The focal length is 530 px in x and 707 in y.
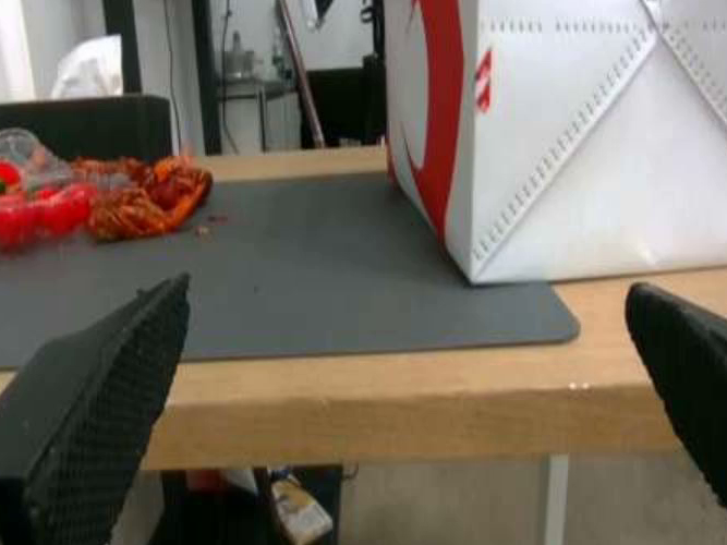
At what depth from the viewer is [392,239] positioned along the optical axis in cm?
36.0

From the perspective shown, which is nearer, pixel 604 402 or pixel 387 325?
pixel 604 402

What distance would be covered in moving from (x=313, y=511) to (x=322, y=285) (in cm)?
104.5

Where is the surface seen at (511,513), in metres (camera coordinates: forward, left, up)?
(1.380, -0.390, -0.476)

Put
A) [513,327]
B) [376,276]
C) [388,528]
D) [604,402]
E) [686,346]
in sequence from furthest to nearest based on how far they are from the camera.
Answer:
[388,528], [376,276], [513,327], [604,402], [686,346]

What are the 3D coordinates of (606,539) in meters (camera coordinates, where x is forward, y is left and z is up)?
(1.255, -0.583, -0.479)

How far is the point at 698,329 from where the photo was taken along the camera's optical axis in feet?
0.32

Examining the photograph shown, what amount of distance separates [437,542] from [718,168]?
3.844ft

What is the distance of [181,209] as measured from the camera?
1.389 feet

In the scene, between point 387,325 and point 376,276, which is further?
point 376,276

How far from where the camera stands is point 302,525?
3.937 feet

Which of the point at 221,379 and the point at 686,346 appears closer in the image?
the point at 686,346

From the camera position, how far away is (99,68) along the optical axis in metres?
0.77

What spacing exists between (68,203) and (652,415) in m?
0.39

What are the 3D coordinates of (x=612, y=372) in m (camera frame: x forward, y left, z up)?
(0.194, -0.092, -0.028)

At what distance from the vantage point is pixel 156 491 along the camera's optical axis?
1.29 m

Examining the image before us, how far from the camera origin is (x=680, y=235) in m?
0.28

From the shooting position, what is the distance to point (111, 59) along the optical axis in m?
0.77

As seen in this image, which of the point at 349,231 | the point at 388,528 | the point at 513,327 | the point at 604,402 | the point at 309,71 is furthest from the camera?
the point at 309,71

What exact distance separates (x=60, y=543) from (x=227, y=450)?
0.12 m

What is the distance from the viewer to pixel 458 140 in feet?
0.92

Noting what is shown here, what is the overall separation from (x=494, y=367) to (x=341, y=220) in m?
0.23

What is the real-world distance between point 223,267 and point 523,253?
0.18 meters
